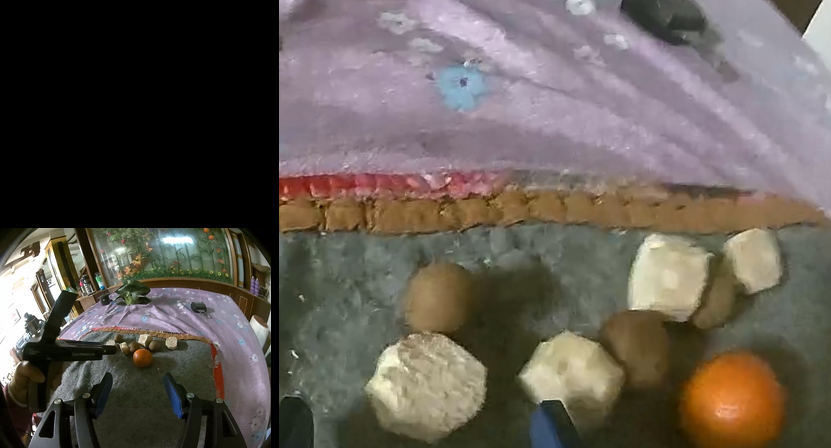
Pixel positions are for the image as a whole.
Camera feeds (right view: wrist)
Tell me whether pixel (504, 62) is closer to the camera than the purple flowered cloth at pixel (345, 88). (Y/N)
N
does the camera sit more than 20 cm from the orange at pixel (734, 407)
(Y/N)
N
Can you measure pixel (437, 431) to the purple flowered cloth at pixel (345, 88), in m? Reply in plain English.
Straight-line distance, pixel (437, 431) to the purple flowered cloth at pixel (345, 88): 0.154 m.
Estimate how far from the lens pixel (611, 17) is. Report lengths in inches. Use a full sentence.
Measured from the camera, pixel (611, 17) is 12.7 in away.
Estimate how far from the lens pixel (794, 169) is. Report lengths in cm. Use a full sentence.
Pixel (794, 169) lies at roughly 28.0 cm from the camera.
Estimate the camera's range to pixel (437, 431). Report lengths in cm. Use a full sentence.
Measured from the camera, pixel (437, 431) is 11.4 cm away.
